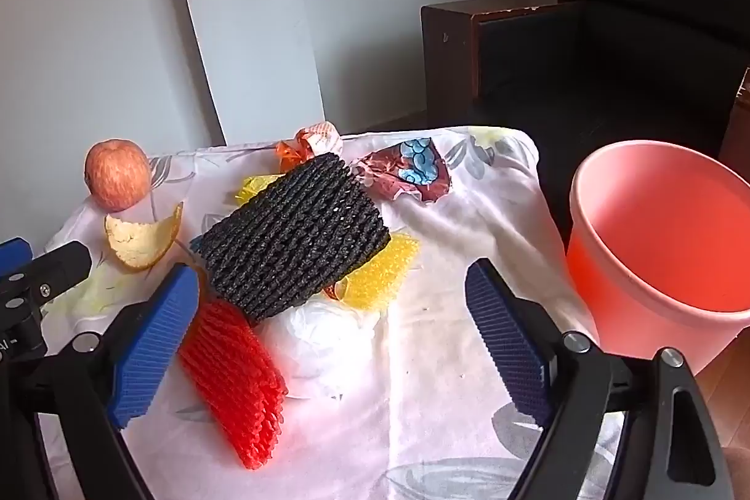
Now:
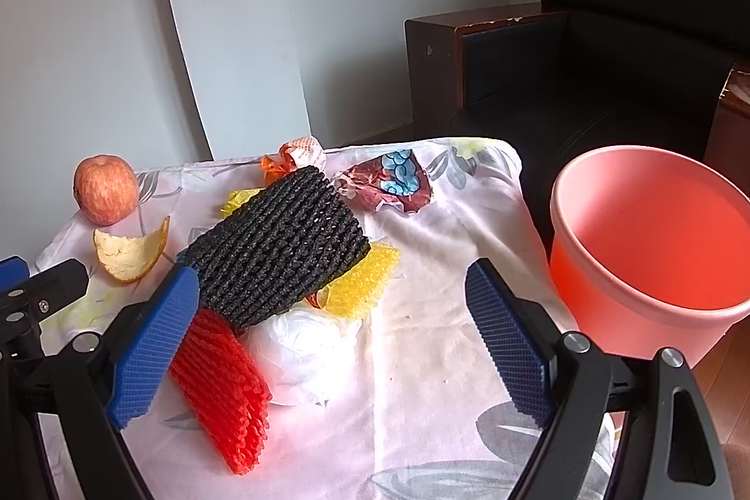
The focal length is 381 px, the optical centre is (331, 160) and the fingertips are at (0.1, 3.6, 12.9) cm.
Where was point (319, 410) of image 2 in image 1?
[334, 404]
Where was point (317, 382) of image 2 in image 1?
[333, 376]
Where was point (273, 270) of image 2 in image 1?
[291, 261]
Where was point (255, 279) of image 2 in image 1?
[273, 270]
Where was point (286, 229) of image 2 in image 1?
[305, 219]
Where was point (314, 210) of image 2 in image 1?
[334, 199]
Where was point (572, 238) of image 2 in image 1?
[592, 232]
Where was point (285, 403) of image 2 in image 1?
[299, 396]
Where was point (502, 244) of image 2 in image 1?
[521, 237]
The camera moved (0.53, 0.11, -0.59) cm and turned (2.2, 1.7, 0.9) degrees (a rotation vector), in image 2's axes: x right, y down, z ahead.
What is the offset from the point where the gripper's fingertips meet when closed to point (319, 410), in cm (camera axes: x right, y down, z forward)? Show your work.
In image 1: (334, 404)
Lens distortion: too large to triangulate
Depth by eye ≈ 18.7 cm
Right of the camera ≈ -0.7 cm
Down from the camera ≈ 14.6 cm
From the fingertips = (right, down, depth) - fingertips = (-0.7, 14.6, 18.7) - (0.1, 3.6, 12.9) = (-0.8, 11.0, 5.8) cm
Between the fingers? no
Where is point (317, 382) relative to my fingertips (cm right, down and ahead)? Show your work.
In image 1: (333, 376)
Lens distortion: too large to triangulate
Depth by eye ≈ 17.5 cm
Right of the camera ≈ -0.8 cm
Down from the camera ≈ 11.6 cm
From the fingertips = (right, down, depth) - fingertips = (-0.8, 11.6, 17.5) - (0.1, 3.6, 12.9) = (-0.9, 8.0, 4.6) cm
Between the fingers? no
